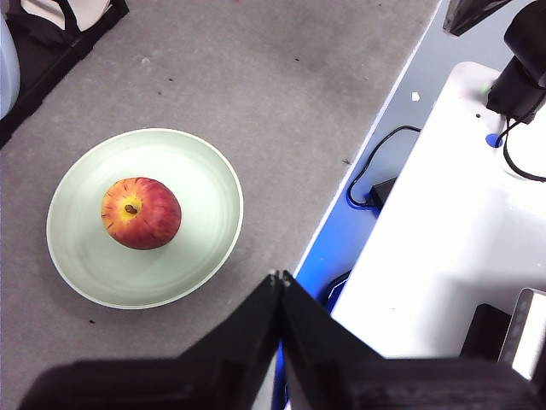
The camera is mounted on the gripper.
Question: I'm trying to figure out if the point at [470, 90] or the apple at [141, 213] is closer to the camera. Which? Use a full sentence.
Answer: Between the apple at [141, 213] and the point at [470, 90], the nearer to the camera turns out to be the apple at [141, 213].

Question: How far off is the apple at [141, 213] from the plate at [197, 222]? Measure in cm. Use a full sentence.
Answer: A string stretched from the plate at [197, 222] to the apple at [141, 213] would measure 6.5 centimeters.

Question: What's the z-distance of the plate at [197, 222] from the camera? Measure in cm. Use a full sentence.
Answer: Along the camera's viewing axis, the plate at [197, 222] is 41.7 centimeters out.

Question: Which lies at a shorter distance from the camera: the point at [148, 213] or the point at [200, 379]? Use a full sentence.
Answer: Of the two, the point at [148, 213] and the point at [200, 379], the one nearest the camera is the point at [200, 379].

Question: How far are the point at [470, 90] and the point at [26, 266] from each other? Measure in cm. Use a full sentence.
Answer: Going straight from the point at [470, 90] to the point at [26, 266] covers 55.7 centimeters.

